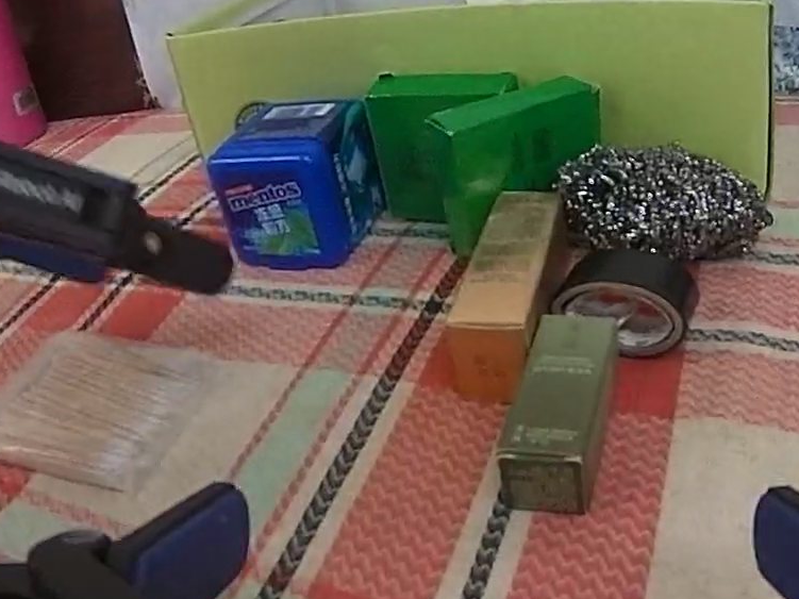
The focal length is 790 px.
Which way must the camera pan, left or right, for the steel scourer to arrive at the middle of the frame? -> right
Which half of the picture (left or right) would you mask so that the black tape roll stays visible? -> left
